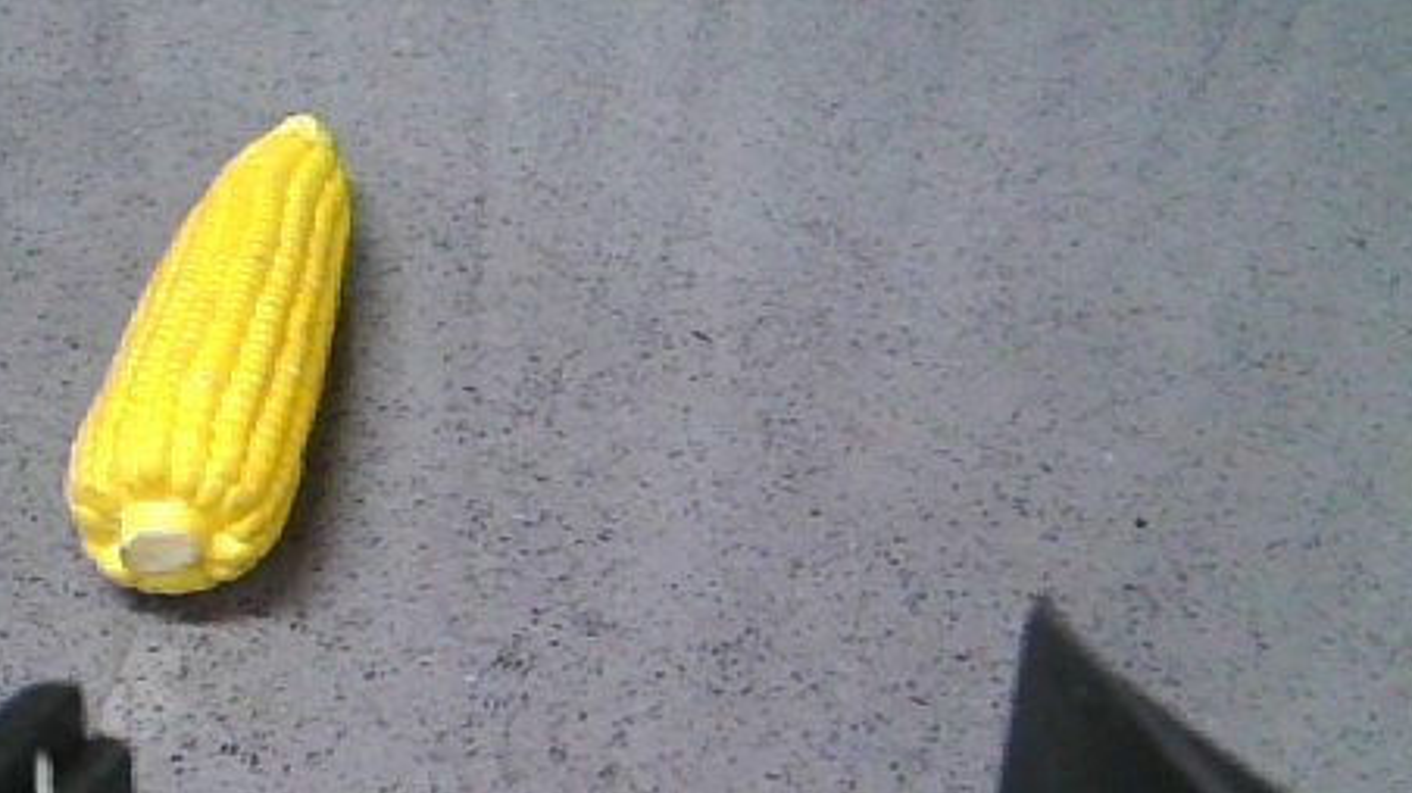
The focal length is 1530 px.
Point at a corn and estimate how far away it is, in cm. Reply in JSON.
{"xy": [195, 435], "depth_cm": 32.8}
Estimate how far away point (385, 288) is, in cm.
45.4
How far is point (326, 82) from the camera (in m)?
0.55
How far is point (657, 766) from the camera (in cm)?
32.6
